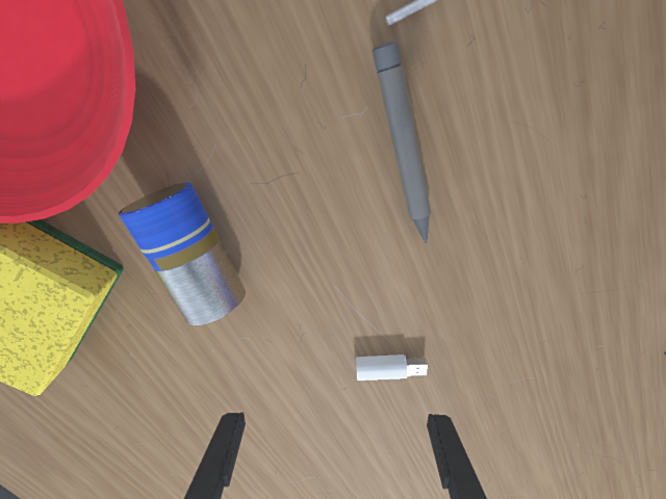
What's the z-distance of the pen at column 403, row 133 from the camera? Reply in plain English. Looking through the camera, the pen at column 403, row 133 is about 6.2 in away.
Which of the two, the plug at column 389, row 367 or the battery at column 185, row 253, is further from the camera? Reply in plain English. For the plug at column 389, row 367 versus the battery at column 185, row 253, the deeper object is the plug.
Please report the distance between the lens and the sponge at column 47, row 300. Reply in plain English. Along the camera's viewing axis, the sponge at column 47, row 300 is 6.9 in out.
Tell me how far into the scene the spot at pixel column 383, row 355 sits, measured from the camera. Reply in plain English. Looking through the camera, the spot at pixel column 383, row 355 is about 9.0 in away.
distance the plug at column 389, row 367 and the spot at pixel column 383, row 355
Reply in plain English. The straight-line distance between the plug at column 389, row 367 and the spot at pixel column 383, row 355 is 0.5 in.
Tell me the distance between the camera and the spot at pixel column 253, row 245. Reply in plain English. From where the picture was taken, the spot at pixel column 253, row 245 is about 7.7 in away.
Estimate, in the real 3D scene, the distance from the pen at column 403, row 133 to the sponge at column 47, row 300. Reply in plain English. The pen at column 403, row 133 and the sponge at column 47, row 300 are 7.1 in apart.
